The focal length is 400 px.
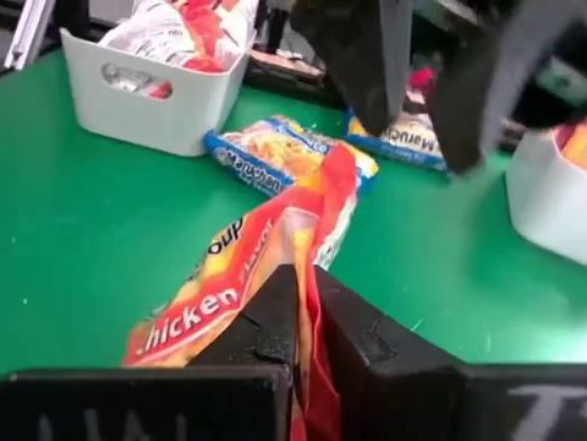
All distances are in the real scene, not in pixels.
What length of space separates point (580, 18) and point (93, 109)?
0.32 meters

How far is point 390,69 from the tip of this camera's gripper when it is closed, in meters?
0.07

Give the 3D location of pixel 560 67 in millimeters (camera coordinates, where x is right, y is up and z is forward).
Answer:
(113, 64, 175)

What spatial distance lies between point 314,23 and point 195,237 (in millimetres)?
165

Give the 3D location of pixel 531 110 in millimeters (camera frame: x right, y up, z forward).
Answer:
(116, 53, 201)

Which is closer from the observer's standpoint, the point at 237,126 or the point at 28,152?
the point at 28,152

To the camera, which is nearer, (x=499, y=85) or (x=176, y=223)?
(x=499, y=85)

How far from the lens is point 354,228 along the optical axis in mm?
335

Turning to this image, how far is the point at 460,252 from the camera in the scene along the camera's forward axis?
0.35 metres

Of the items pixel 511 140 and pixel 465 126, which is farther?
pixel 511 140

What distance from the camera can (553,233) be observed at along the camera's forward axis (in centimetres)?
37.8

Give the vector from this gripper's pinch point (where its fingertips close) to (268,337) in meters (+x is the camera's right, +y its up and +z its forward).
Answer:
(-0.008, -0.001, -0.043)

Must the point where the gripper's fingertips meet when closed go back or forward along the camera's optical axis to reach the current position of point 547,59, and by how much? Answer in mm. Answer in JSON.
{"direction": "forward", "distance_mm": 48}

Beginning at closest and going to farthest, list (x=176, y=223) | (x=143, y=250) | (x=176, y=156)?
(x=143, y=250) < (x=176, y=223) < (x=176, y=156)

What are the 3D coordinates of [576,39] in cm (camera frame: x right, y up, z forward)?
(10.5, 6.7, 15.4)

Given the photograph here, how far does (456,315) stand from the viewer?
28.5 centimetres

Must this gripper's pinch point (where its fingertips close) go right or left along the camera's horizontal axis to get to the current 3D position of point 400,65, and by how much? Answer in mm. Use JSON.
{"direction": "right", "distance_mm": 28}

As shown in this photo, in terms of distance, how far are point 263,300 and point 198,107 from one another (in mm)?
265

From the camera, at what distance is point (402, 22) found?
0.12 metres

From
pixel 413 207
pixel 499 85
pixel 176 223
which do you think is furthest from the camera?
pixel 413 207

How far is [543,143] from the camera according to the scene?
16.04 inches

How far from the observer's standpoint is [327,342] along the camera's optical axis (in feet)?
0.26

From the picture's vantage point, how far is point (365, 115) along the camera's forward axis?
12.5 centimetres

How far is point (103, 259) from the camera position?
0.24m

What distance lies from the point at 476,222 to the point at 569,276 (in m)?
0.09

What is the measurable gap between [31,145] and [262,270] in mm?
280

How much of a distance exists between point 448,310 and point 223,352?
0.26 m
